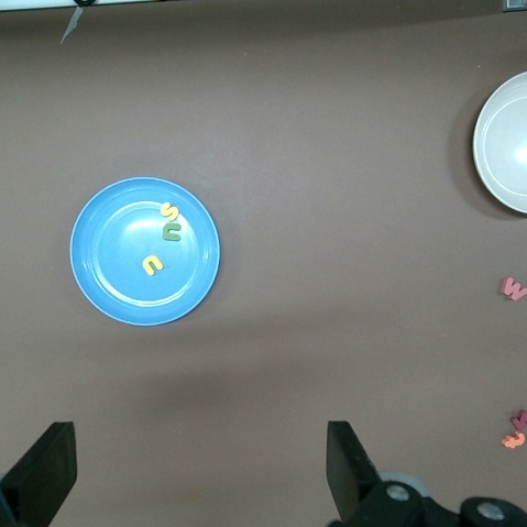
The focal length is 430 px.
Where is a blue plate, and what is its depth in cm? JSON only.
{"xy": [144, 257], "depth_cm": 58.4}
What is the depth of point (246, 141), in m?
0.59
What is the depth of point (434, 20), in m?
0.59
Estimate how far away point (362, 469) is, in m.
0.12
